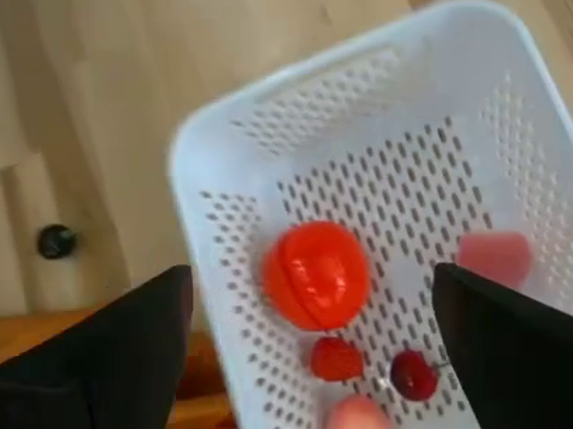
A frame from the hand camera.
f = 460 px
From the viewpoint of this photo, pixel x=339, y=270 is 0.211 metres away.
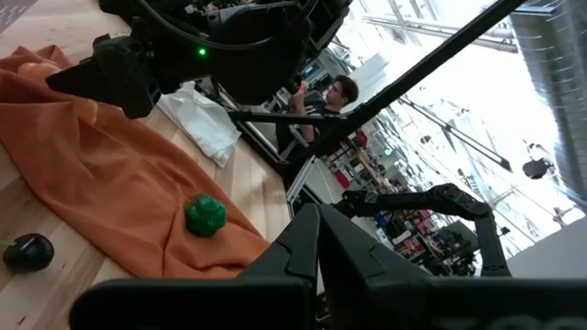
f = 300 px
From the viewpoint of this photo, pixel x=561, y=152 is 2.754 metres away.
